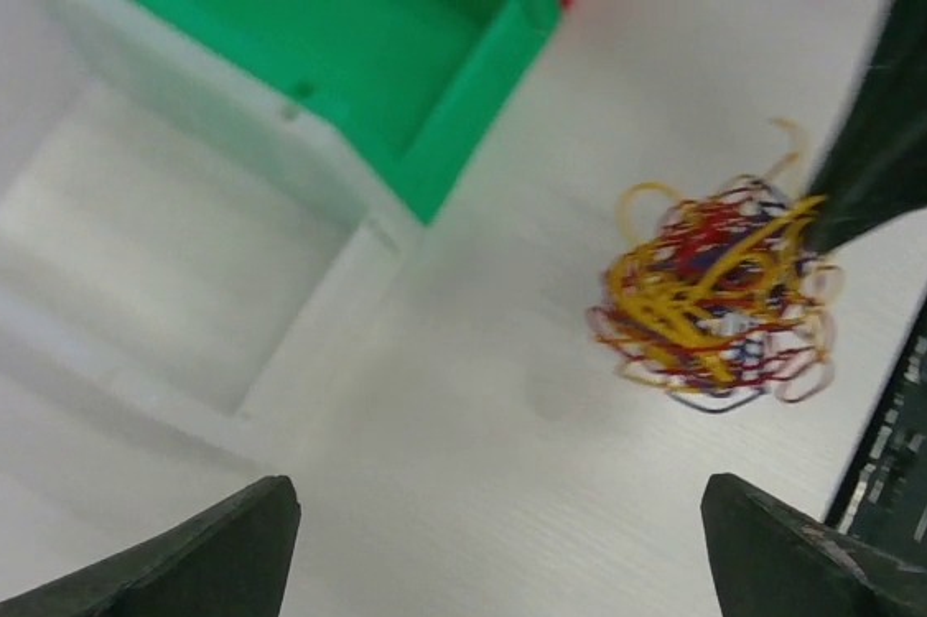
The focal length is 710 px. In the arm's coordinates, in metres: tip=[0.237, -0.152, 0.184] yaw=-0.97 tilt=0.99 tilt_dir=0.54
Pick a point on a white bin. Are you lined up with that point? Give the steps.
White bin: at (56, 165)
Going straight down, the gripper lands at: (466, 478)
Gap right in the image ≈ -0.183 m
Gap up in the image ≈ 0.141 m
Image right, in the arm's axes = (cos(yaw), sin(yaw)) = (cos(-0.97), sin(-0.97)) = (0.565, -0.825)
Image up, in the arm's axes = (-sin(yaw), cos(yaw)) = (0.825, 0.565)
Move = gap right × image right + gap up × image up = -0.183 × (0.565, -0.825) + 0.141 × (0.825, 0.565) = (0.013, 0.231) m
New position = tip + move = (0.237, -0.152) + (0.013, 0.231) = (0.250, 0.079) m
Distance to move = √(0.013² + 0.231²) = 0.231 m
Lined up (within 0.02 m)? 0.231 ≥ 0.02, so no
